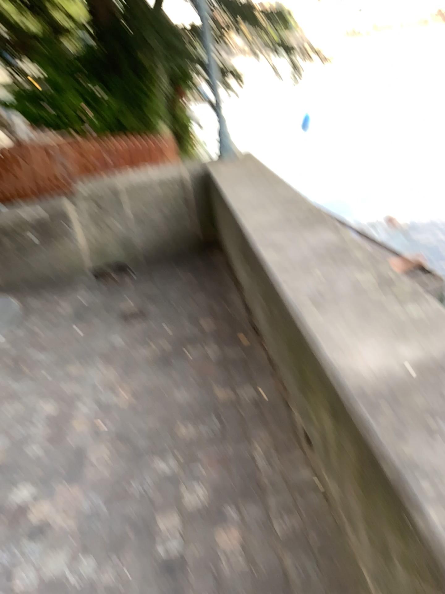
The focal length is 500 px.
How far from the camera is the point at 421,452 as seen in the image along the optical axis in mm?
1042

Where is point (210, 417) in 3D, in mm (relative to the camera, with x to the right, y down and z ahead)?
(-59, 580, 2357)

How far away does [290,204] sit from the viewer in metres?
2.81

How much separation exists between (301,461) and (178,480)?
20.0 inches

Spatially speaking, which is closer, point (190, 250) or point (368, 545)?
point (368, 545)

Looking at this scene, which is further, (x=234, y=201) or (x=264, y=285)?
(x=234, y=201)

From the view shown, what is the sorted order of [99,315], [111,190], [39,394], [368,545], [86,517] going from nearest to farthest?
[368,545]
[86,517]
[39,394]
[99,315]
[111,190]

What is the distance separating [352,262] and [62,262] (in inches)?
126

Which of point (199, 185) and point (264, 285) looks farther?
point (199, 185)

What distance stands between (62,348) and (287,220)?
5.80 ft

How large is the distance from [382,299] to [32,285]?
141 inches

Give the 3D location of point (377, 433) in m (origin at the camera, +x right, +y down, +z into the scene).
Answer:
(0.34, 0.31, 1.11)

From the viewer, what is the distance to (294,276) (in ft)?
6.20

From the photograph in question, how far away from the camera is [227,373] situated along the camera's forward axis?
2.67 m

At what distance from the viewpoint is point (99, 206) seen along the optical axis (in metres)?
4.31

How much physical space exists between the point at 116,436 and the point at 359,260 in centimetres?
139

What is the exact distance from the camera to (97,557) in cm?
177

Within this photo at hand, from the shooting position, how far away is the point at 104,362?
9.95ft

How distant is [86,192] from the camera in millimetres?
4285

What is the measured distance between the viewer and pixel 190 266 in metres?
4.23

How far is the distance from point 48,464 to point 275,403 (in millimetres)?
1083

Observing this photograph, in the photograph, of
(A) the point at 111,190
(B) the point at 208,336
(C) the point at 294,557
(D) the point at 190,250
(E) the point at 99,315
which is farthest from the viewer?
(D) the point at 190,250

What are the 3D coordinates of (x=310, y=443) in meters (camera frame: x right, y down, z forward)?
(0.34, 0.57, 1.92)
